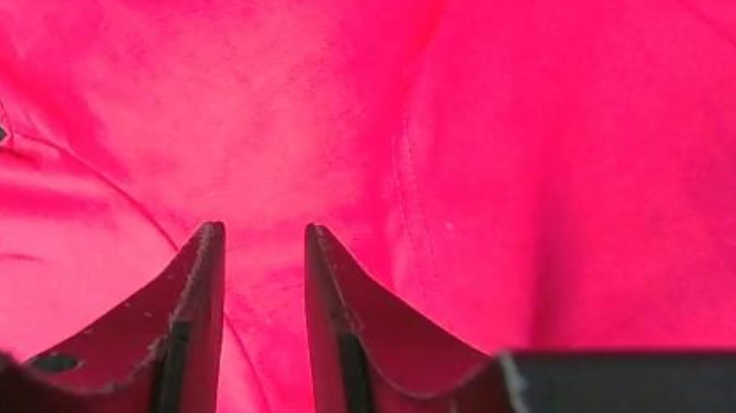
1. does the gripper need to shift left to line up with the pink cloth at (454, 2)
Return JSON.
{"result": false}
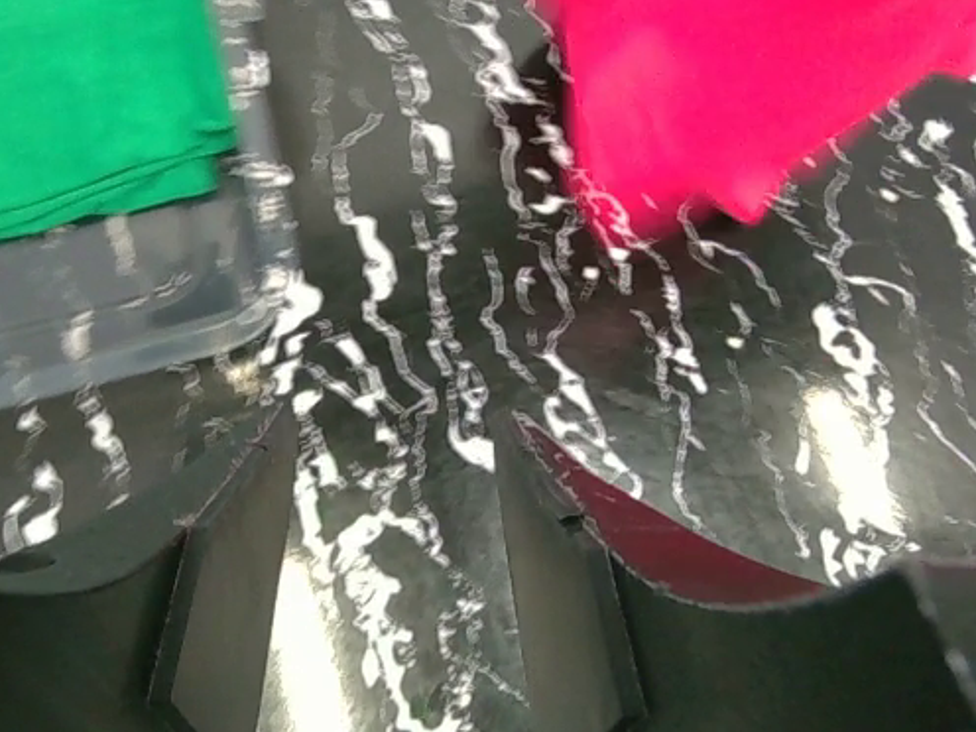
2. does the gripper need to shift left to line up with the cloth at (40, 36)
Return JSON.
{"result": true}
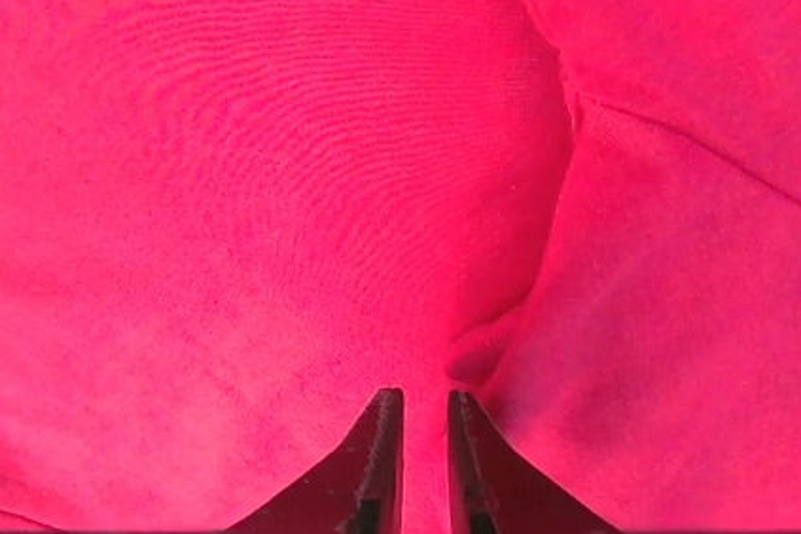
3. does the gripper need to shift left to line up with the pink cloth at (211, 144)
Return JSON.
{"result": true}
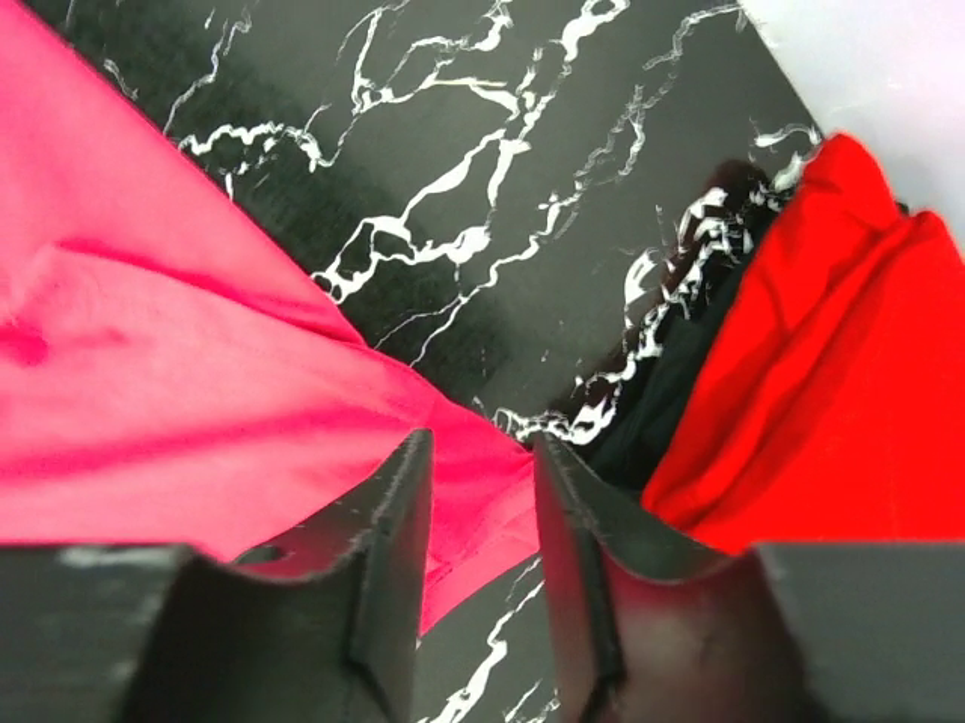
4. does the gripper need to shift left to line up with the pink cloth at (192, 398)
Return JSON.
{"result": true}
